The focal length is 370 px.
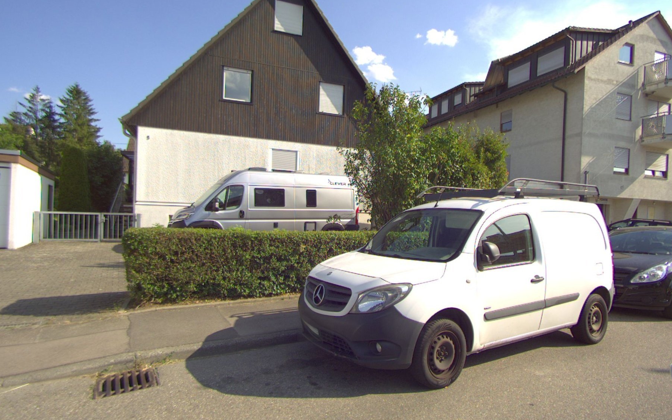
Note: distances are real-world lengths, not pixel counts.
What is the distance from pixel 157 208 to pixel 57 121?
66.8 meters

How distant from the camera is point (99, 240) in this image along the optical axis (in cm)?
1265

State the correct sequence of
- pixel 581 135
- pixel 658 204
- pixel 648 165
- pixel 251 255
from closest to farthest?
pixel 251 255, pixel 581 135, pixel 648 165, pixel 658 204

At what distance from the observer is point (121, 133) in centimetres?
1272

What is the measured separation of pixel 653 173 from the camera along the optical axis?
2131cm

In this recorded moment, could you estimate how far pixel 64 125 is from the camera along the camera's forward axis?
210 feet

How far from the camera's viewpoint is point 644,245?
7819mm

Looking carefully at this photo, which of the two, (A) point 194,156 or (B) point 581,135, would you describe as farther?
(B) point 581,135

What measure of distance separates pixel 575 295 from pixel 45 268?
9593 mm

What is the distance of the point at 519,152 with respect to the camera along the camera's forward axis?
2250 cm

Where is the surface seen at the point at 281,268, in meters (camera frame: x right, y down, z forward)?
(-0.93, 0.97, 6.26)

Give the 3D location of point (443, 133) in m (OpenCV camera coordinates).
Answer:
(2.55, -1.75, 8.81)

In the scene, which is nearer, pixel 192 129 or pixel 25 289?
pixel 25 289

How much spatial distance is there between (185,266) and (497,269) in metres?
4.10

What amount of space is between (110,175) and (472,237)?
22.2 metres

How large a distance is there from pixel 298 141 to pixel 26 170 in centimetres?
874

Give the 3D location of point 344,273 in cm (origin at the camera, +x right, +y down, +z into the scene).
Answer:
(8, 59, 357)

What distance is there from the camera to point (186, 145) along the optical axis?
13.1 m

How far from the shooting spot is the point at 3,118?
62.2m

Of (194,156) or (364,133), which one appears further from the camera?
(194,156)

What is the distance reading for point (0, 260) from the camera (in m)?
8.22

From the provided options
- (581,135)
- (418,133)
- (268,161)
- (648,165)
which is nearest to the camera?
(418,133)

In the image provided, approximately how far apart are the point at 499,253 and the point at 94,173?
69.6 feet
